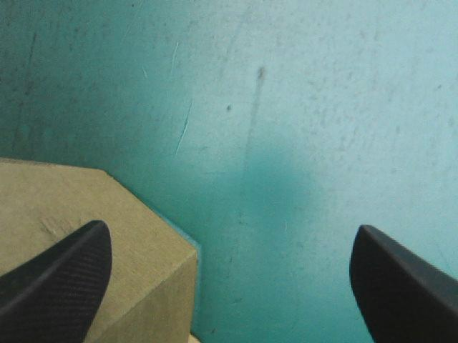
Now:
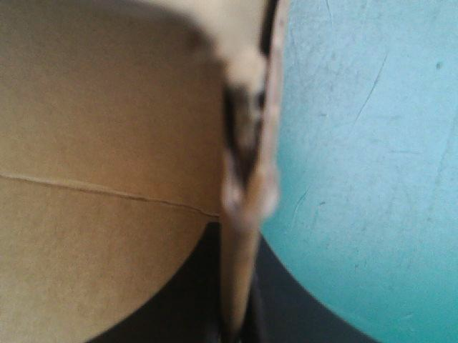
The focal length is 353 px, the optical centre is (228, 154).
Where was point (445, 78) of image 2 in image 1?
[235, 116]
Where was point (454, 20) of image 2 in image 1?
[235, 74]
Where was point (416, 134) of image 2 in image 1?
[220, 159]
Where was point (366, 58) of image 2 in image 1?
[177, 107]
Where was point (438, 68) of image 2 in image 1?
[229, 109]
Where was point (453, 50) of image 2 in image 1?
[237, 95]
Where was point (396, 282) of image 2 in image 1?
[221, 277]
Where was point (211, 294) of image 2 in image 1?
on the gripper
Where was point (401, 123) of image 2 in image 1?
[209, 152]
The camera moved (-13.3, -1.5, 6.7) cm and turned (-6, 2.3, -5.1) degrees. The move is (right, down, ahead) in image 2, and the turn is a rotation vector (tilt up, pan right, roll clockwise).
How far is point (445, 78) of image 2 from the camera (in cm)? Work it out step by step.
Match in image 1: (235, 116)
Lens distortion: small
With the camera's turn undone = (235, 116) rotated by (6, -2.3, 5.1) degrees = (226, 78)
Parallax in x = 226 - 445 = -219 px
Pixels from centre = 226 - 228 = -2 px
Depth = (focal length × move right - pixels from centre × move ahead) / parallax = (353 × (-13.3) - (-2) × 6.7) / (-219) = (-4694.9 - (-13.4)) / (-219) = -4681.5 / (-219) = 21.4 cm
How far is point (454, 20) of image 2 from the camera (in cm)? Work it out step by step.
Match in image 1: (235, 74)
Lens distortion: small
With the camera's turn undone = (235, 74) rotated by (6, -2.3, 5.1) degrees = (230, 34)
Parallax in x = 230 - 454 = -224 px
Pixels from centre = 230 - 228 = 2 px
Depth = (focal length × move right - pixels from centre × move ahead) / parallax = (353 × (-13.3) - 2 × 6.7) / (-224) = (-4694.9 - 13.4) / (-224) = -4708.3 / (-224) = 21.0 cm
